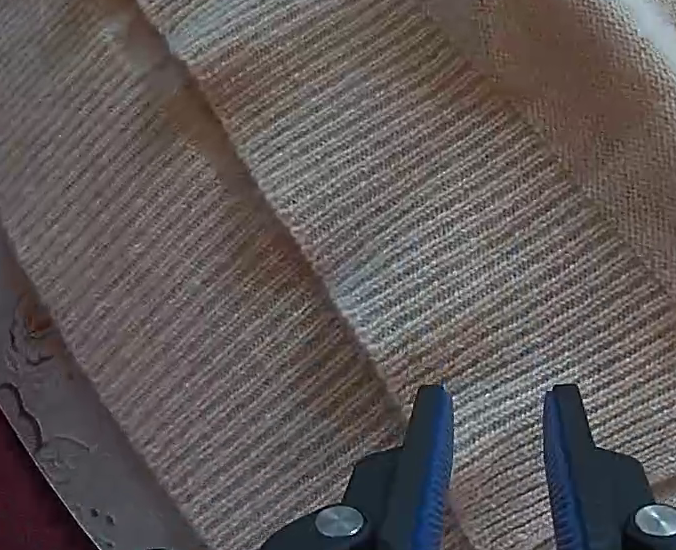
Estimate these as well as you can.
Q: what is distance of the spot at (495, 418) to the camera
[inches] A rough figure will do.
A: 6 in
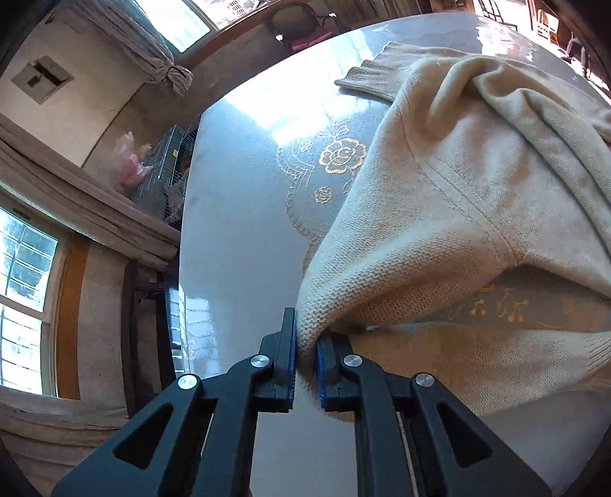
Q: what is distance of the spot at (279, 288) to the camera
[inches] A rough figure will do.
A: 11 in
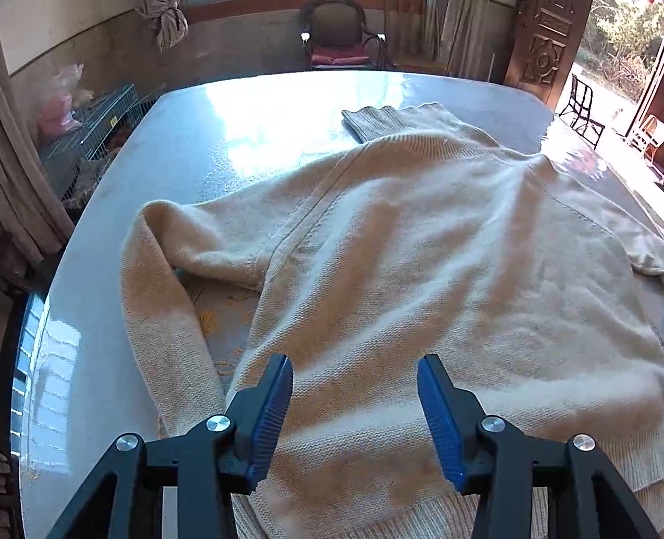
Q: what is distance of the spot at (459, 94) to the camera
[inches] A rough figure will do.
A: 24 in
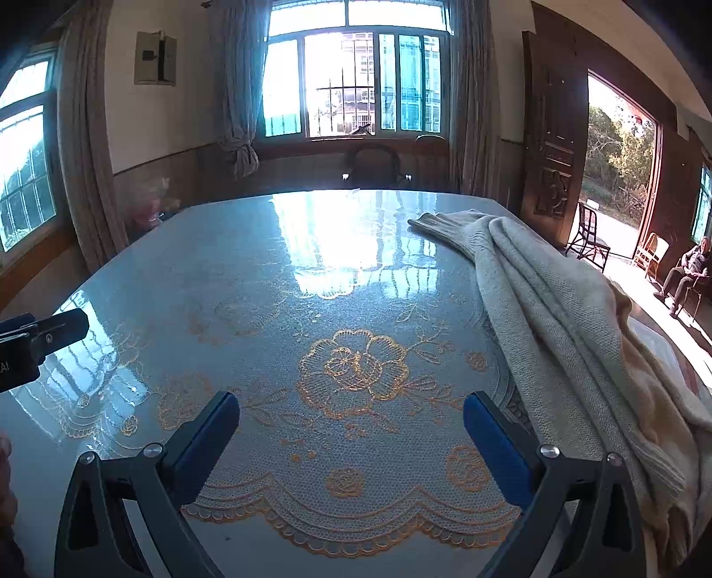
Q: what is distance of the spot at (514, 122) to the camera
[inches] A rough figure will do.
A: 75 in
